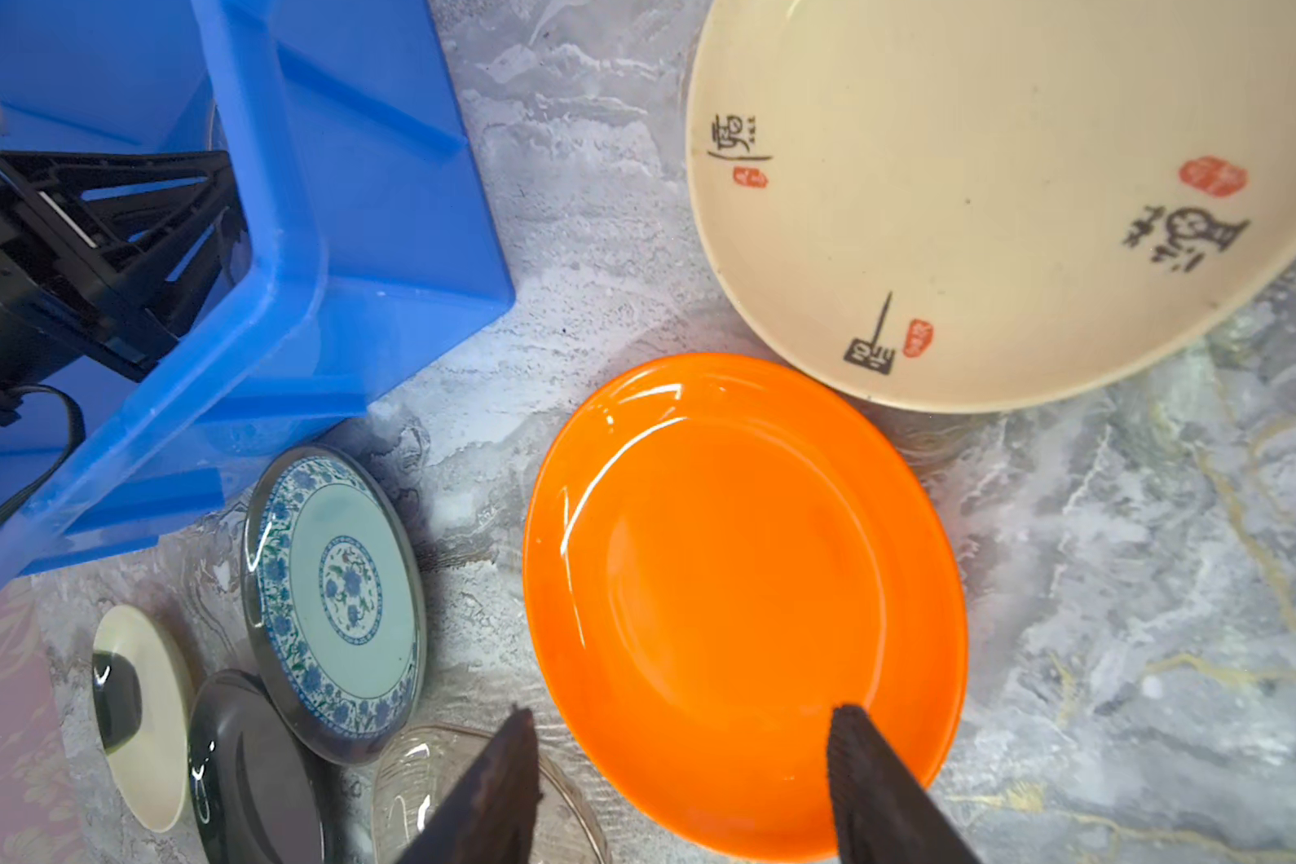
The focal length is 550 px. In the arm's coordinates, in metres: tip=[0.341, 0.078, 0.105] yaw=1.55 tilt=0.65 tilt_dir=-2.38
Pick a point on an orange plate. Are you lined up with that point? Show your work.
Orange plate: at (744, 592)
Spot straight below the gripper: (812, 595)
Gap right in the picture ≈ -0.024 m
Gap up in the picture ≈ -0.003 m
Picture right, in the arm's axes = (cos(yaw), sin(yaw)) = (cos(1.55), sin(1.55)) = (0.021, 1.000)
Picture up, in the arm's axes = (-sin(yaw), cos(yaw)) = (-1.000, 0.021)
Move = gap right × picture right + gap up × picture up = -0.024 × (0.021, 1.000) + (-0.003) × (-1.000, 0.021) = (0.002, -0.024) m
New position = tip + move = (0.341, 0.078) + (0.002, -0.024) = (0.343, 0.054) m
Distance to move = √(0.002² + (-0.024)²) = 0.024 m
Lined up (within 0.02 m)? 0.024 ≥ 0.02, so no
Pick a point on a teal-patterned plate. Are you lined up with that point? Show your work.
Teal-patterned plate: at (331, 585)
Spot straight below the gripper: (812, 595)
Gap right in the picture ≈ -0.260 m
Gap up in the picture ≈ -0.035 m
Picture right, in the arm's axes = (cos(yaw), sin(yaw)) = (cos(1.55), sin(1.55)) = (0.021, 1.000)
Picture up, in the arm's axes = (-sin(yaw), cos(yaw)) = (-1.000, 0.021)
Move = gap right × picture right + gap up × picture up = -0.260 × (0.021, 1.000) + (-0.035) × (-1.000, 0.021) = (0.030, -0.261) m
New position = tip + move = (0.341, 0.078) + (0.030, -0.261) = (0.371, -0.183) m
Distance to move = √(0.030² + (-0.261)²) = 0.263 m
Lined up (within 0.02 m)? 0.263 ≥ 0.02, so no
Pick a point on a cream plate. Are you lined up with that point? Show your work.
Cream plate: at (1021, 154)
Spot straight below the gripper: (812, 595)
Gap right in the picture ≈ 0.054 m
Gap up in the picture ≈ 0.117 m
Picture right, in the arm's axes = (cos(yaw), sin(yaw)) = (cos(1.55), sin(1.55)) = (0.021, 1.000)
Picture up, in the arm's axes = (-sin(yaw), cos(yaw)) = (-1.000, 0.021)
Move = gap right × picture right + gap up × picture up = 0.054 × (0.021, 1.000) + 0.117 × (-1.000, 0.021) = (-0.116, 0.056) m
New position = tip + move = (0.341, 0.078) + (-0.116, 0.056) = (0.225, 0.134) m
Distance to move = √((-0.116)² + 0.056²) = 0.129 m
Lined up (within 0.02 m)? 0.129 ≥ 0.02, so no
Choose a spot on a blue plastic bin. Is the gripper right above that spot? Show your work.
Blue plastic bin: at (119, 41)
Spot straight below the gripper: (812, 595)
Gap right in the picture ≈ -0.357 m
Gap up in the picture ≈ 0.234 m
Picture right, in the arm's axes = (cos(yaw), sin(yaw)) = (cos(1.55), sin(1.55)) = (0.021, 1.000)
Picture up, in the arm's axes = (-sin(yaw), cos(yaw)) = (-1.000, 0.021)
Move = gap right × picture right + gap up × picture up = -0.357 × (0.021, 1.000) + 0.234 × (-1.000, 0.021) = (-0.241, -0.352) m
New position = tip + move = (0.341, 0.078) + (-0.241, -0.352) = (0.100, -0.274) m
Distance to move = √((-0.241)² + (-0.352)²) = 0.427 m
Lined up (within 0.02 m)? 0.427 ≥ 0.02, so no
